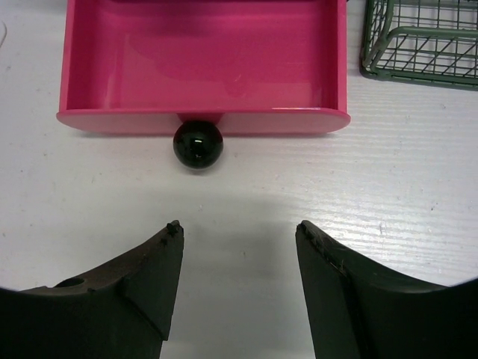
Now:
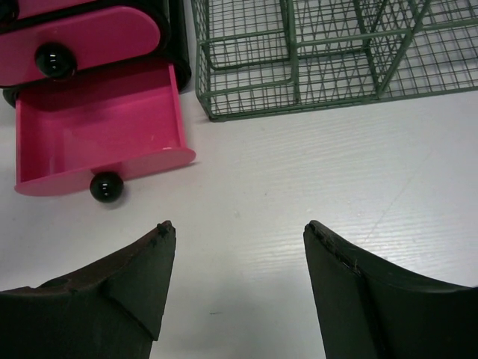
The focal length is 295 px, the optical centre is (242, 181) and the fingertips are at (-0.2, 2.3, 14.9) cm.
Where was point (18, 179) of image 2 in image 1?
[62, 105]
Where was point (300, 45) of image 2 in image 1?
out of view
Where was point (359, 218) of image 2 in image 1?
out of view
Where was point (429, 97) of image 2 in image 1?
out of view
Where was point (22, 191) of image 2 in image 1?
[67, 122]
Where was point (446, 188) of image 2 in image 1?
out of view
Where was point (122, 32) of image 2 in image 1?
out of view
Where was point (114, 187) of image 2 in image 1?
[210, 148]
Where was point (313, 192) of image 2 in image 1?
out of view
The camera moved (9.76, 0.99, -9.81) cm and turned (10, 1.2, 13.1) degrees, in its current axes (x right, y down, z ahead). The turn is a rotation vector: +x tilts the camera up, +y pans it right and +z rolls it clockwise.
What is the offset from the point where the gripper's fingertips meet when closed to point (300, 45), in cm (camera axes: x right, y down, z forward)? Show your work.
Match in image 1: out of view, so can't triangulate
Estimated depth ≈ 21.9 cm
Right of the camera = (x − centre x) × depth / focal length = (300 − 242) × 21.9 / 295 = 4.3 cm
Down from the camera = (y − centre y) × depth / focal length = (45 − 181) × 21.9 / 295 = -10.1 cm
Offset = (right, down, depth) − fingertips = (4.3, -10.1, 21.9) − (-0.2, 2.3, 14.9) = (4.5, -12.4, 7.0) cm
Between the fingers? no
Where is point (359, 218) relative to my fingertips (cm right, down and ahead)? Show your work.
Match in image 1: out of view, so can't triangulate
Estimated depth ≈ 25.9 cm
Right of the camera = (x − centre x) × depth / focal length = (359 − 242) × 25.9 / 295 = 10.3 cm
Down from the camera = (y − centre y) × depth / focal length = (218 − 181) × 25.9 / 295 = 3.2 cm
Offset = (right, down, depth) − fingertips = (10.3, 3.2, 25.9) − (-0.2, 2.3, 14.9) = (10.5, 0.9, 11.0) cm
Between the fingers? no
